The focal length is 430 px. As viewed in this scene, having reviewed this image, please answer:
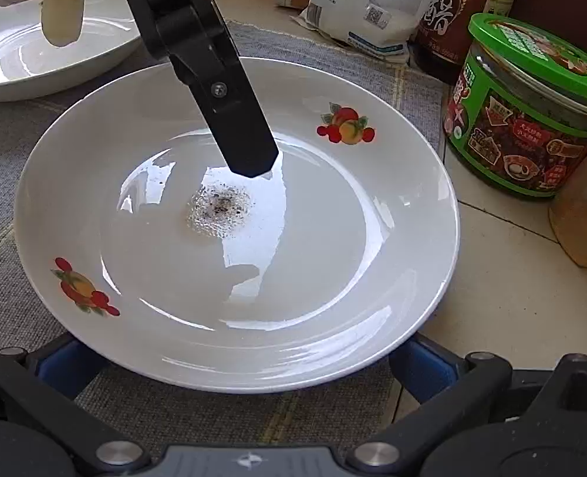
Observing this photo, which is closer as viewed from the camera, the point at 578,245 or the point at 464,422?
the point at 464,422

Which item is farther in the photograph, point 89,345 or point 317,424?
point 317,424

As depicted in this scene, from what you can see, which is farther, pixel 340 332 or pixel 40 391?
pixel 340 332

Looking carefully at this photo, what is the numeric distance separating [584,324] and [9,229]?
0.948 feet

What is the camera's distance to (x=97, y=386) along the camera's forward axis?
0.453 ft

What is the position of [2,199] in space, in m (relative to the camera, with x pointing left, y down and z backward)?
(0.143, -0.019, -0.182)

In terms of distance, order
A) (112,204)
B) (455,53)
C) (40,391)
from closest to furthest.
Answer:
(40,391) → (112,204) → (455,53)

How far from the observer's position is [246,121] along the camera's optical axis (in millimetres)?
135

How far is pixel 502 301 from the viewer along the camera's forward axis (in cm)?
19.1

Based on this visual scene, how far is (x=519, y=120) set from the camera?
0.674 ft

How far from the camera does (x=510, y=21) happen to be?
23.9 cm

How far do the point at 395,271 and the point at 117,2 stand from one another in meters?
0.30

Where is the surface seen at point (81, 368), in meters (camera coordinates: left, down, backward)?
(0.058, 0.037, -0.107)

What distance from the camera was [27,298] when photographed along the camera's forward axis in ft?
0.50

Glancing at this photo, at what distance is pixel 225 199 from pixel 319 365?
88 millimetres

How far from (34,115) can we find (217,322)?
0.602 feet

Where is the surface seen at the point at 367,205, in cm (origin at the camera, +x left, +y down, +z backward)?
(-3.2, -1.4, -18.8)

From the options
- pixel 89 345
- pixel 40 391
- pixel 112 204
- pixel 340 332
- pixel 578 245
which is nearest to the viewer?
pixel 40 391

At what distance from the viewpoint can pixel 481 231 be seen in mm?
217

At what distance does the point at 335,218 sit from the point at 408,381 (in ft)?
0.27

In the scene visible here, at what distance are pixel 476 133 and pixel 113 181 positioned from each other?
0.20 m

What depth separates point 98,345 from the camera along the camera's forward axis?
0.10m

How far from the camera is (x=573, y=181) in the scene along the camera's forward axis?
0.22 metres
